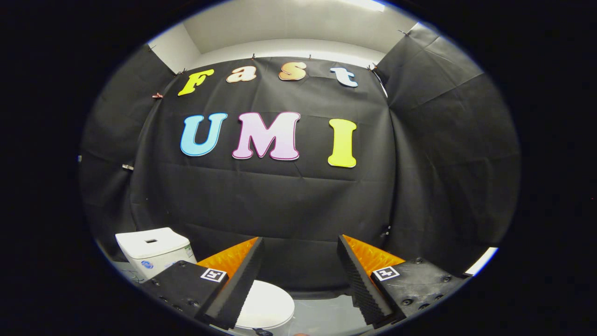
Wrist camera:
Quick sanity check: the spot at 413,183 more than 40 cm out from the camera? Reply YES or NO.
YES
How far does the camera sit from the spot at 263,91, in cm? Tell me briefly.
In this image, the depth of the spot at 263,91 is roughly 82.3 cm.
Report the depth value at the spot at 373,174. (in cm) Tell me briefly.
In this image, the depth of the spot at 373,174 is roughly 73.8 cm.
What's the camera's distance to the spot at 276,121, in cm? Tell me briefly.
The spot at 276,121 lies at roughly 77.7 cm from the camera.
